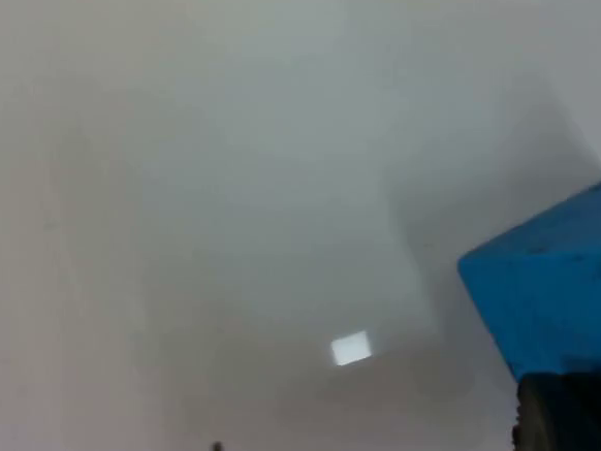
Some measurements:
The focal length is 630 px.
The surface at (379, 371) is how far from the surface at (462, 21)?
They're about 8.6 centimetres apart.
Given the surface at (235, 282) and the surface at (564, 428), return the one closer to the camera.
Should be the surface at (564, 428).
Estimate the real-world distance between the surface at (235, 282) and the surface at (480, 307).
I get 5.4 centimetres.
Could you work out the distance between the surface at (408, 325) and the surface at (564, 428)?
5.1 centimetres
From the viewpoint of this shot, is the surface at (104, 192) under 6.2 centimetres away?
no
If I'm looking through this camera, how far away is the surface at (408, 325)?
14.2 centimetres.
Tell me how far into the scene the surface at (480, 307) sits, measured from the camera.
Somewhere near 14.0 centimetres.
